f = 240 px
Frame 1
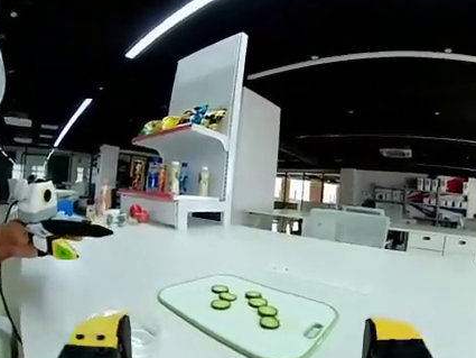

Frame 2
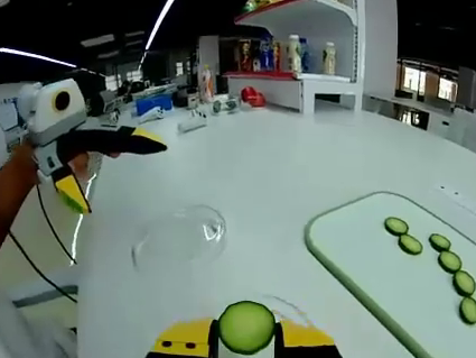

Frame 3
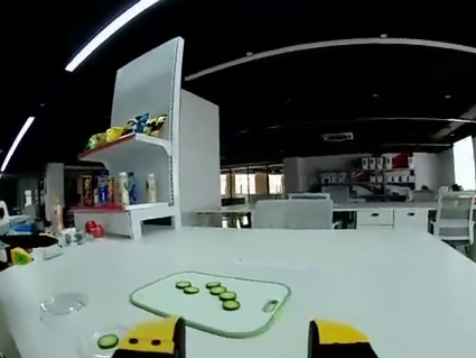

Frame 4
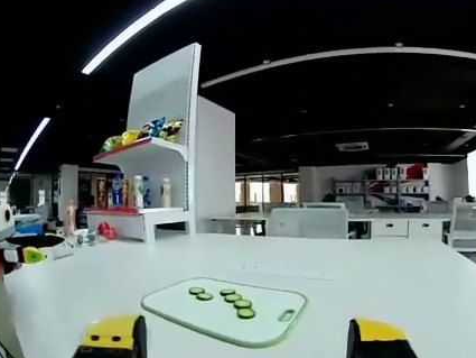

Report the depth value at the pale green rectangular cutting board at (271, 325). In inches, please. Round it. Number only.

12

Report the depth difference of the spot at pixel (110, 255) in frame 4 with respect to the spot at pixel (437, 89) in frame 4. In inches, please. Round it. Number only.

-72

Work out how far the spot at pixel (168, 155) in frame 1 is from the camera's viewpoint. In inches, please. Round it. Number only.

67

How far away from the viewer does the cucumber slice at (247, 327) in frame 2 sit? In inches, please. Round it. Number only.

4

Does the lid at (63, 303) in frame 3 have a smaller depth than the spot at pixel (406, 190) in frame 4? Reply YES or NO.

YES

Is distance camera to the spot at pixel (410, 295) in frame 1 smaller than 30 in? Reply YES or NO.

YES

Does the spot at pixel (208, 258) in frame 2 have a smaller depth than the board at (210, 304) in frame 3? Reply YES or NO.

YES

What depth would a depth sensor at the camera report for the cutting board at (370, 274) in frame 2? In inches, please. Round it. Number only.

7

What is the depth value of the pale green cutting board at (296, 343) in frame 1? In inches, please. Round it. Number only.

10

